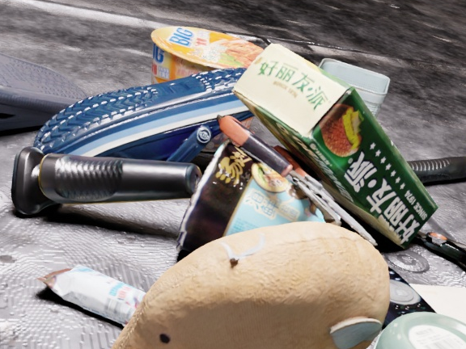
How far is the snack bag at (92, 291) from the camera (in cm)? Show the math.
Edges: (41, 277), (132, 315)
Actual span ~ 7.5 cm
Span in pixels = sqrt((132 - 41)**2 + (315 - 277)**2) = 99 px
Focal length ~ 740 px
Depth = focal length * actual span / span in pixels = 740 * 7.5 / 99 = 56.1 cm
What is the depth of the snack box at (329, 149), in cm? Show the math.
Edges: (258, 55), (424, 225)
Actual span ~ 23.2 cm
Span in pixels = sqrt((424 - 258)**2 + (225 - 55)**2) = 238 px
Depth = focal length * actual span / span in pixels = 740 * 23.2 / 238 = 72.1 cm
